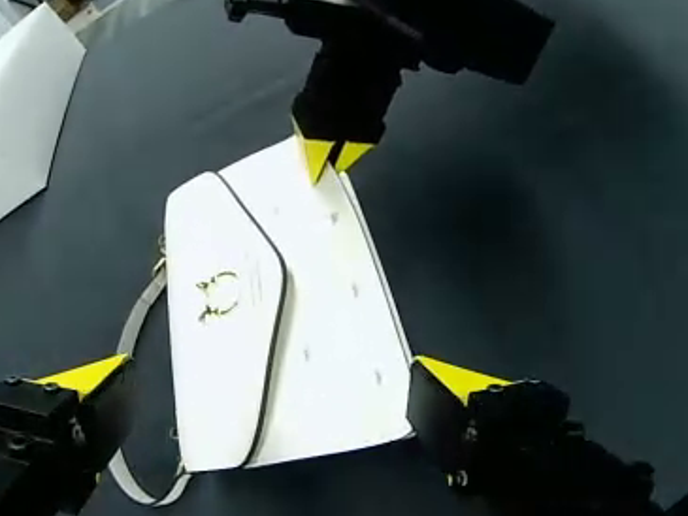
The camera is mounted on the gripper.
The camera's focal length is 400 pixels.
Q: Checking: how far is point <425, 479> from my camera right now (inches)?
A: 8.2 in.
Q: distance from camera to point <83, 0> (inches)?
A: About 133.7 in.
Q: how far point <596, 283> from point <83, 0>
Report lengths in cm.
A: Estimated: 558.2 cm.
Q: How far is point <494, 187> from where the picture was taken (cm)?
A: It's 27.5 cm away.
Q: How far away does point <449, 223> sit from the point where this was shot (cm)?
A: It's 27.3 cm away.
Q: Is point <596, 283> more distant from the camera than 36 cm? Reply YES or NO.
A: NO
